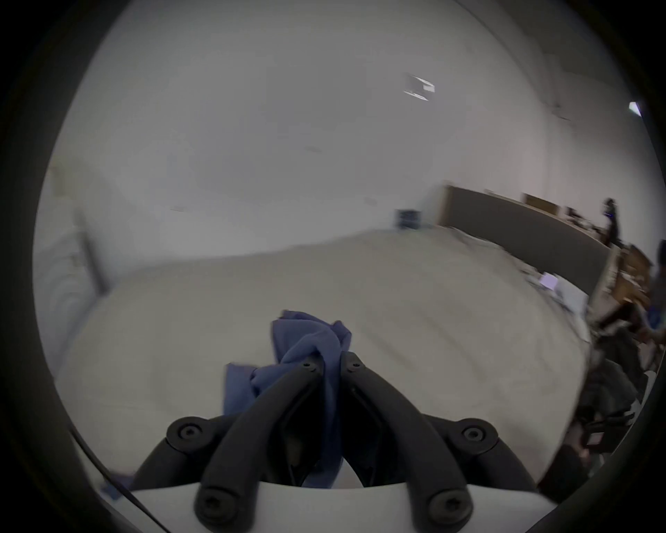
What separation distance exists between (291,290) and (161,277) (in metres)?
0.587

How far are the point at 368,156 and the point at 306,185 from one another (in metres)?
0.392

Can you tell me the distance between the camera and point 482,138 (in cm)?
121.5

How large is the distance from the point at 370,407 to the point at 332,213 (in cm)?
102.3

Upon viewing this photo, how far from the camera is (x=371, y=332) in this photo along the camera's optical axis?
437 millimetres

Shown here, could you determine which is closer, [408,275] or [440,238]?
[408,275]

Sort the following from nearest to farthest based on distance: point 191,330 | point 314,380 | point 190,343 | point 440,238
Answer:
point 314,380, point 190,343, point 191,330, point 440,238

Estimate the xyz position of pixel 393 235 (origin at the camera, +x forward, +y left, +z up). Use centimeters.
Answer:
(105.5, -33.2, 17.5)

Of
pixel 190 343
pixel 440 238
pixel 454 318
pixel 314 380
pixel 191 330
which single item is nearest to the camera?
pixel 314 380

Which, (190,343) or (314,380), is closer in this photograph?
(314,380)

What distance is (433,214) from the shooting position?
126.3 cm

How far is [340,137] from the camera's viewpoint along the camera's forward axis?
854mm

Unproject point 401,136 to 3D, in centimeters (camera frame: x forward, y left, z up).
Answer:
(97.1, -41.1, 78.9)

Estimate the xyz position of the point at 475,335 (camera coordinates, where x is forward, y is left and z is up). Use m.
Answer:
(0.407, -0.370, -0.177)

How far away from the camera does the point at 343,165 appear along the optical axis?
36.71 inches

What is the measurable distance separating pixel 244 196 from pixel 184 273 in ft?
1.412

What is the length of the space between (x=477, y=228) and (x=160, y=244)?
5.564 ft

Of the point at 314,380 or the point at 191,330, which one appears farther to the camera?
the point at 191,330

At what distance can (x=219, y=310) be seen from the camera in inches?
18.78

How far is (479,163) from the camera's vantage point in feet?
4.360

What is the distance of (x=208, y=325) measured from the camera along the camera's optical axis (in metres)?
0.423

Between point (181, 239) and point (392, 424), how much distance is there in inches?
40.60

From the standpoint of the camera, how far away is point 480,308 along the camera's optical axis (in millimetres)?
497
